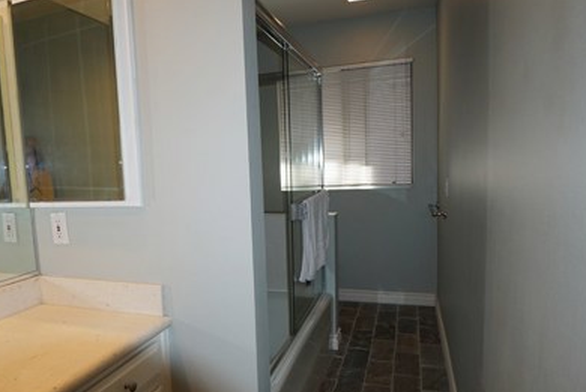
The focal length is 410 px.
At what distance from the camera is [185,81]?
4.67 feet

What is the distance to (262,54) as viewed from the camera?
2213 millimetres

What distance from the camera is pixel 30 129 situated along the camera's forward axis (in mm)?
1617

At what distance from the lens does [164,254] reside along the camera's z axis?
1496mm

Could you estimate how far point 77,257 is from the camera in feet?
5.24

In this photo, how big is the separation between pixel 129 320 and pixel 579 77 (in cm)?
144

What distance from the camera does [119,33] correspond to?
4.74ft

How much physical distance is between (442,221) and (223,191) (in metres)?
2.54

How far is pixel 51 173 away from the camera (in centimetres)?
160

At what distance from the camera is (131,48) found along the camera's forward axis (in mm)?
1448

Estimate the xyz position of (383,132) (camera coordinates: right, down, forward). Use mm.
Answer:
(825, -587, 4095)

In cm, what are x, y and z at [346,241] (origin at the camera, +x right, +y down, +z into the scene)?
(51, 47, 427)

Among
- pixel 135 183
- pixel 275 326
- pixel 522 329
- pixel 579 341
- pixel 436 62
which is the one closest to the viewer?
pixel 579 341

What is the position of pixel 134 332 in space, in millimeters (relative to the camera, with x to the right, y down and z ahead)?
(-548, 469, 1337)

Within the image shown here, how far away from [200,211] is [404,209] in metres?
2.99

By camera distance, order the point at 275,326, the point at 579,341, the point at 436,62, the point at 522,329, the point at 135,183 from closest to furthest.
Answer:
the point at 579,341
the point at 522,329
the point at 135,183
the point at 275,326
the point at 436,62

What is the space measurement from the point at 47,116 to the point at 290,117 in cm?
146

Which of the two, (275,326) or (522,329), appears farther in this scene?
(275,326)

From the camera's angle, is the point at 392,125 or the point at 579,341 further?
the point at 392,125

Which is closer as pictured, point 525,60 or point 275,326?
point 525,60

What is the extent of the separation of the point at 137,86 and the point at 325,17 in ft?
9.59

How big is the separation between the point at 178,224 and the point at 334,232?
1.87m

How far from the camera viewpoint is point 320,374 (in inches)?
106
